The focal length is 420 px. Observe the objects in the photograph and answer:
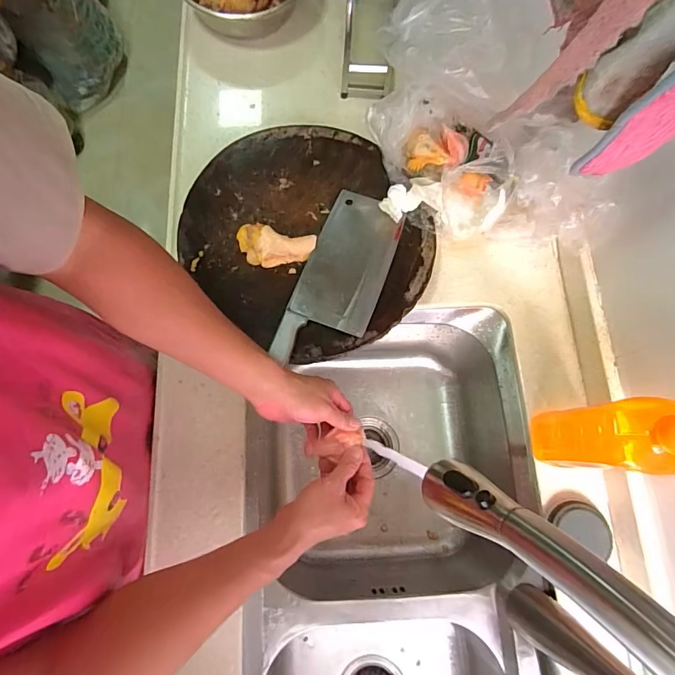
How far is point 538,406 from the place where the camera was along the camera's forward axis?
599 mm

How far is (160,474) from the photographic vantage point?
0.541m

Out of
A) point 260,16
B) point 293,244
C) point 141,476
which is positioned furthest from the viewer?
point 260,16

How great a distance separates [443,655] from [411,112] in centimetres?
83.8

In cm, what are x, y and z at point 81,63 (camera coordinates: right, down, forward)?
(-93.9, -100.7, 148.1)

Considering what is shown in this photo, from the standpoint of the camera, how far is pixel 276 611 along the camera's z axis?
0.544 m

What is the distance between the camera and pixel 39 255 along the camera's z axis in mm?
286

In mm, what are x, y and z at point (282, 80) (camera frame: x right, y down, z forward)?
(-98, -454, 722)

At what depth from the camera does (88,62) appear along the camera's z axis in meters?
1.497

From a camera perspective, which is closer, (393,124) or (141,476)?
(141,476)

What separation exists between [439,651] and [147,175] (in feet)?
5.164

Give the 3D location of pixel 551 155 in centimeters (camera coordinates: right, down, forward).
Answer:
(30.4, -26.1, 59.6)

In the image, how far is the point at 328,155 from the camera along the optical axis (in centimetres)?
62.8

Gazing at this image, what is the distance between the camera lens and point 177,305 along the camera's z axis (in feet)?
1.269

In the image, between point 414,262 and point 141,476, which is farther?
point 414,262

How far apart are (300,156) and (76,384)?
0.452 meters

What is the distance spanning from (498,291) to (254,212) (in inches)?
14.99

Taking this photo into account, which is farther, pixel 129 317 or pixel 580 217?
pixel 580 217

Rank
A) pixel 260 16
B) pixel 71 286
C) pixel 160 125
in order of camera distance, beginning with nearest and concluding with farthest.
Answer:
pixel 71 286
pixel 260 16
pixel 160 125

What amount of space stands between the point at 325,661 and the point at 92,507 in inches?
21.60

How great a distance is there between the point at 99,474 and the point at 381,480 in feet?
1.770

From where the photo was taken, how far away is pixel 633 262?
587 mm

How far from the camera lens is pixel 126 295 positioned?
36.3cm
